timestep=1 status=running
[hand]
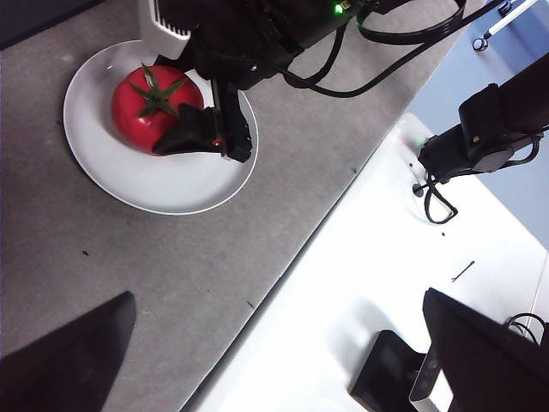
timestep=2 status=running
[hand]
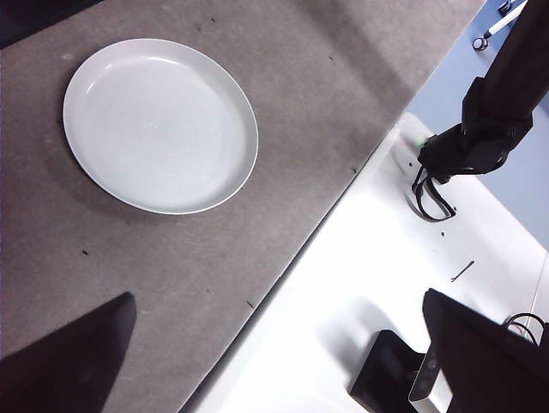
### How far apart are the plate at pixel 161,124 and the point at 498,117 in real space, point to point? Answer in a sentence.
The real-world distance between the plate at pixel 161,124 and the point at 498,117 is approximately 362 mm.

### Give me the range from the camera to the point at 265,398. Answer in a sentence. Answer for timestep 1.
Along the camera's viewing axis, the point at 265,398 is 372 mm out.

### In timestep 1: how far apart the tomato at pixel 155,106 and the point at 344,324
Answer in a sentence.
The point at 344,324 lies at a distance from the tomato at pixel 155,106 of about 296 mm.

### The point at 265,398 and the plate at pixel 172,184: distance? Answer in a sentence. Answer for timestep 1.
The estimated distance from the plate at pixel 172,184 to the point at 265,398 is 224 mm.

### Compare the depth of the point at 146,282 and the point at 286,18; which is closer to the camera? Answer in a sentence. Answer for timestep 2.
When the point at 146,282 and the point at 286,18 are compared by distance to the camera, the closer is the point at 146,282.

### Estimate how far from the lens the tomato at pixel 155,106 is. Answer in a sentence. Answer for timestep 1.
The tomato at pixel 155,106 appears at a camera distance of 343 mm.

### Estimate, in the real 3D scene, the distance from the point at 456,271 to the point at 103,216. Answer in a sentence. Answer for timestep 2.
The point at 103,216 lies at a distance from the point at 456,271 of about 446 mm.

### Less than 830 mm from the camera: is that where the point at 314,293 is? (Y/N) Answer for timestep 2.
Y.

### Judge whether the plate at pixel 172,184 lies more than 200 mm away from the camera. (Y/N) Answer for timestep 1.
Y.

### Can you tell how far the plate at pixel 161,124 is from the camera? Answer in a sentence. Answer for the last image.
Measured from the camera, the plate at pixel 161,124 is 397 mm away.

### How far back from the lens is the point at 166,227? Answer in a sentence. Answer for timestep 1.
The camera is separated from the point at 166,227 by 374 mm.

